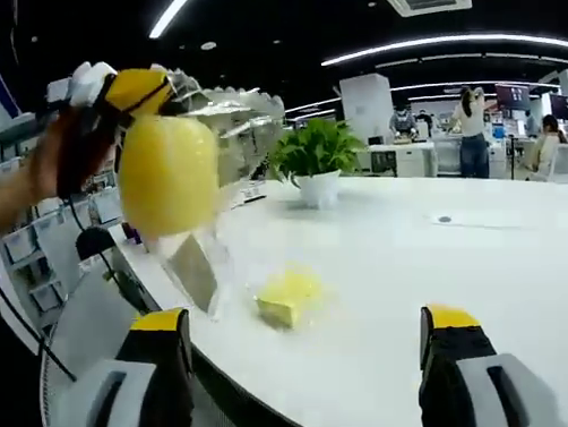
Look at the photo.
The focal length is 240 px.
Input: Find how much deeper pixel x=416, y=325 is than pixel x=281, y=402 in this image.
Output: Subtracting the depth of pixel x=281, y=402 from that of pixel x=416, y=325 gives 2.3 inches.
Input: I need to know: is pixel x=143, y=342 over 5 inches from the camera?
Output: no
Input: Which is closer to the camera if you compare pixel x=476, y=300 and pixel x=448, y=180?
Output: Comparing how far pixel x=476, y=300 and pixel x=448, y=180 are from the camera, the nearer is pixel x=476, y=300.
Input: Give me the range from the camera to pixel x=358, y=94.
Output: The range from the camera to pixel x=358, y=94 is 201.9 inches.
